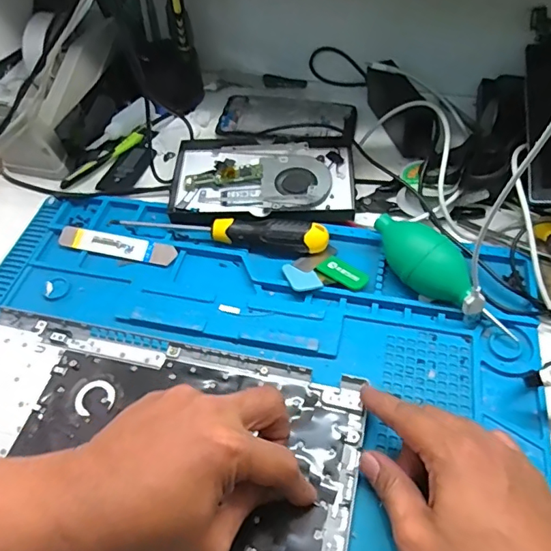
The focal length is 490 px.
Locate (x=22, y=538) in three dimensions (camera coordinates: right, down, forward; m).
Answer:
(-0.123, 0.128, 0.239)

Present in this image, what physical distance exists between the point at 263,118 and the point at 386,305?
28.6cm

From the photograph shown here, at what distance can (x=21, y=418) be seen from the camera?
0.373 meters

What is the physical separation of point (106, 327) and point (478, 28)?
503 mm

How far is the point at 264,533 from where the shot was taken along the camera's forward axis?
0.318 m

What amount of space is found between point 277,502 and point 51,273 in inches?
11.57

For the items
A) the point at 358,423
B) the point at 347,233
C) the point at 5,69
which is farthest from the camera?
the point at 5,69

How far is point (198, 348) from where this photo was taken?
396 millimetres

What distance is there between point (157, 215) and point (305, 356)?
0.220 meters

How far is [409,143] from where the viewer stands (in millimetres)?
516

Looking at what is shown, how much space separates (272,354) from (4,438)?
0.208 meters

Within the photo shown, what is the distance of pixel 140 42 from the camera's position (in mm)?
541

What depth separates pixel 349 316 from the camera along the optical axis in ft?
1.351

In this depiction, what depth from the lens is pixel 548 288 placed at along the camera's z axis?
0.398 m

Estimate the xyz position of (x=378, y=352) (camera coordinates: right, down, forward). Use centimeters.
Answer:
(8.2, 6.2, 39.3)

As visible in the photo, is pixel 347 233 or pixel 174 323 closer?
pixel 174 323

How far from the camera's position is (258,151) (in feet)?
1.693

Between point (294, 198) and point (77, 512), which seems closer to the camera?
point (77, 512)

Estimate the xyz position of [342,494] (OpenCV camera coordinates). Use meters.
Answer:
(0.045, 0.146, 0.330)

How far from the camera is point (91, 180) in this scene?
1.760ft

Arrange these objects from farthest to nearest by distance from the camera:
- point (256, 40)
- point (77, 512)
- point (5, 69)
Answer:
point (256, 40) > point (5, 69) > point (77, 512)

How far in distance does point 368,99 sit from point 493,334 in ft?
1.062

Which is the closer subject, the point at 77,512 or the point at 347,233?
the point at 77,512
